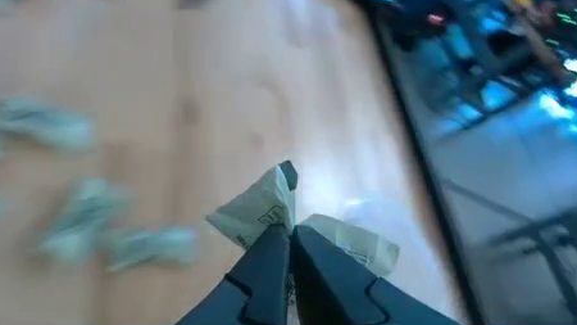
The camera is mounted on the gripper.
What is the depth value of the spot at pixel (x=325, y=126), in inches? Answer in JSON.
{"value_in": 17.7}
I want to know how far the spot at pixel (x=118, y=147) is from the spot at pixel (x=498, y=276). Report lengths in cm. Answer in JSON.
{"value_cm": 299.2}
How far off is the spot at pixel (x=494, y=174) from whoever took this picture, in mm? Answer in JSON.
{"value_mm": 3657}
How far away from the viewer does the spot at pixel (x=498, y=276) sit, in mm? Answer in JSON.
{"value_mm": 2764}
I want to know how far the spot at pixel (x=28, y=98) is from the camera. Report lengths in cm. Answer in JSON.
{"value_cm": 23.2}
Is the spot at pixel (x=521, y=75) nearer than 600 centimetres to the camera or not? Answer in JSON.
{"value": true}
